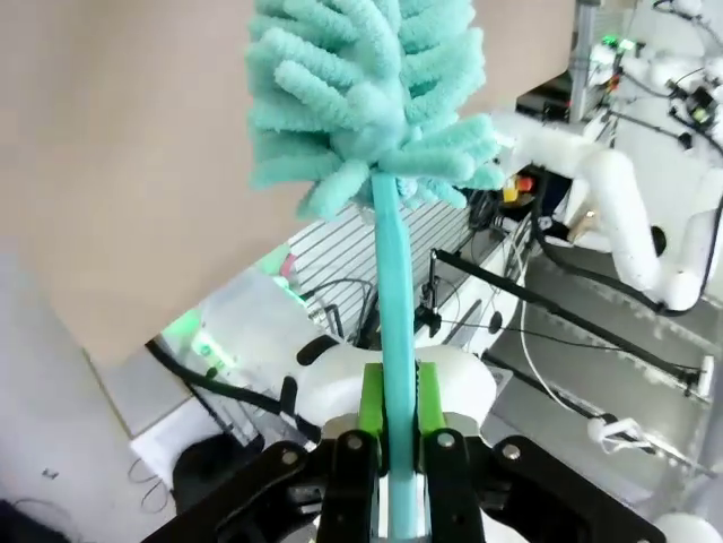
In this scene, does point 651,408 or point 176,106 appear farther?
point 651,408

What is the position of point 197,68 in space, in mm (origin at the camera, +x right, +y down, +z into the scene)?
(-134, -169, 281)

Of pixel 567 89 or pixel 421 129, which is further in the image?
pixel 567 89

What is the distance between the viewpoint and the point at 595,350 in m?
2.94

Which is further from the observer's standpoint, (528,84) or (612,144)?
(612,144)

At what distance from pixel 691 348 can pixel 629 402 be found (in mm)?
952

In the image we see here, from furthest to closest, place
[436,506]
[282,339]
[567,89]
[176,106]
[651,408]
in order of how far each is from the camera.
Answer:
[651,408]
[567,89]
[282,339]
[176,106]
[436,506]

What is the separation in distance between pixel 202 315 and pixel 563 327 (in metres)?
3.25

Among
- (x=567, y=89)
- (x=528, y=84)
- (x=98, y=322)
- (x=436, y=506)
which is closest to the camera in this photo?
(x=436, y=506)

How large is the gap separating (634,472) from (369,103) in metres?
3.13

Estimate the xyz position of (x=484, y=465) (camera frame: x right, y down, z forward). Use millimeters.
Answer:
(31, 49, 96)

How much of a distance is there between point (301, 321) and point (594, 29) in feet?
6.42

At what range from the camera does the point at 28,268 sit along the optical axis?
240mm

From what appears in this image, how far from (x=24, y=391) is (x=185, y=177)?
1.27 metres

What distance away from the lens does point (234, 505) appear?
82mm

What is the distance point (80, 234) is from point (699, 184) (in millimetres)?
4021

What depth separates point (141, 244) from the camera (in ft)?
1.04

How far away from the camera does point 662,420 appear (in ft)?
7.86

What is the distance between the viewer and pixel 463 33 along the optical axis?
117 mm

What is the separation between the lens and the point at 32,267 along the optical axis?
24.3 cm

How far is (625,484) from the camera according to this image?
212.4 cm

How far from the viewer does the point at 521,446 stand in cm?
9.5

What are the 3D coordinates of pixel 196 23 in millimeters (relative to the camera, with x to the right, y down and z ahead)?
(-131, -199, 258)
